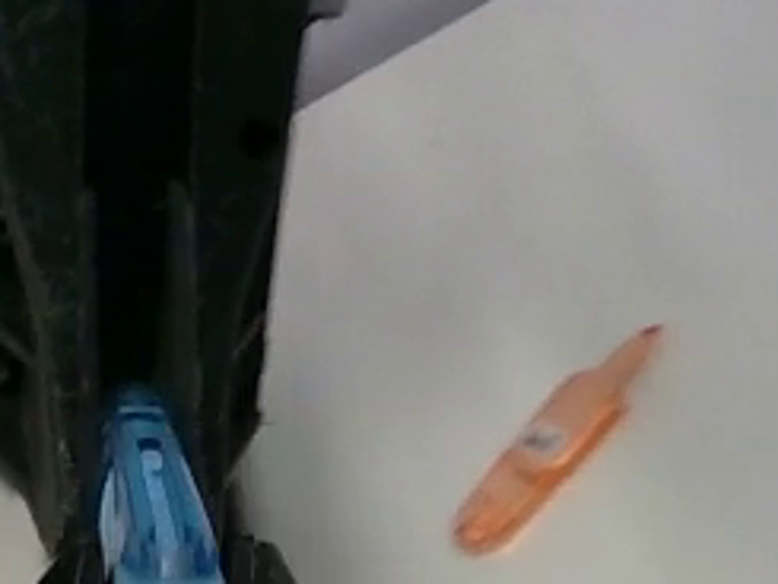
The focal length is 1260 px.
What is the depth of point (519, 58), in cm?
65.9
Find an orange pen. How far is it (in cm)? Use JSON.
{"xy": [585, 401], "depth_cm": 48.3}
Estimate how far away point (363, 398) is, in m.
0.57
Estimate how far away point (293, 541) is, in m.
0.54
